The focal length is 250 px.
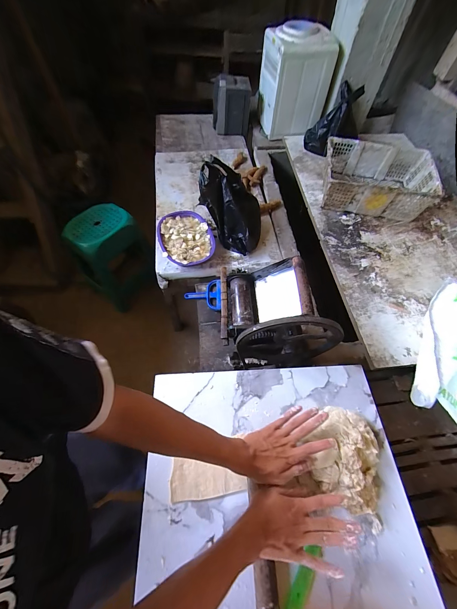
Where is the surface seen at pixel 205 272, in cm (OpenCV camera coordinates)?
(-9.5, -13.6, 105.5)

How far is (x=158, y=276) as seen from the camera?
1.04m

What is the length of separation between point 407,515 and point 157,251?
1076 millimetres

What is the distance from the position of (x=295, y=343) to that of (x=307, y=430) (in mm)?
221

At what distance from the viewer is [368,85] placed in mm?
1278

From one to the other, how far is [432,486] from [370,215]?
1.07 metres

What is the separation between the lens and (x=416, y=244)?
1.11m

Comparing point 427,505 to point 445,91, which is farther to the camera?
point 445,91

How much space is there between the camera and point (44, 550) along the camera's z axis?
1.026 feet

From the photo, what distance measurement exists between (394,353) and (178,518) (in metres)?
0.80

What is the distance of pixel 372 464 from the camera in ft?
1.56

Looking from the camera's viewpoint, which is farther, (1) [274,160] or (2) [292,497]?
(1) [274,160]

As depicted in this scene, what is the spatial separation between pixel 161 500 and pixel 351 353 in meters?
0.71

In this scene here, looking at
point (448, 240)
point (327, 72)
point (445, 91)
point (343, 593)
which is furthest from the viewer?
point (445, 91)

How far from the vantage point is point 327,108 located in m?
1.36

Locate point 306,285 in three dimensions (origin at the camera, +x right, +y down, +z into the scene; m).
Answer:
(0.191, -0.046, 0.617)

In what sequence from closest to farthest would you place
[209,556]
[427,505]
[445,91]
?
[209,556], [427,505], [445,91]

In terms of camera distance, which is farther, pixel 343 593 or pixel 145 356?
pixel 145 356

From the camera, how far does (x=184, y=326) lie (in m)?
1.53

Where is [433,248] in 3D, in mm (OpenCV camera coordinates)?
(901, -248, 1107)

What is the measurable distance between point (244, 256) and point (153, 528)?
889 mm

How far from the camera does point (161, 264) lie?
104.3 cm

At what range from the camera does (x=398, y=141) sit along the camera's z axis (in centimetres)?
160.8
